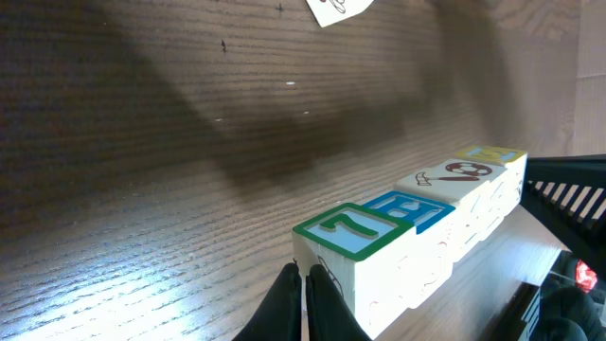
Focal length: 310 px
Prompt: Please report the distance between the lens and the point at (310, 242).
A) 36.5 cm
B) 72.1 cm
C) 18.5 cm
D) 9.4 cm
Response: D)

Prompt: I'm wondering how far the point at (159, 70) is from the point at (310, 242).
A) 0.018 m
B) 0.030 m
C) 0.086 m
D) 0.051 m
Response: C)

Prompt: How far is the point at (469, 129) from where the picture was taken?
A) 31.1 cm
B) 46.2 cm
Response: A)

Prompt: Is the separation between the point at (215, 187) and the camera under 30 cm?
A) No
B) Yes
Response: B)

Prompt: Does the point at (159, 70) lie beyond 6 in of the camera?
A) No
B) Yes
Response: A)

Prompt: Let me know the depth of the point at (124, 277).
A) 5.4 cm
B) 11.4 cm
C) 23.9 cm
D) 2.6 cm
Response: B)

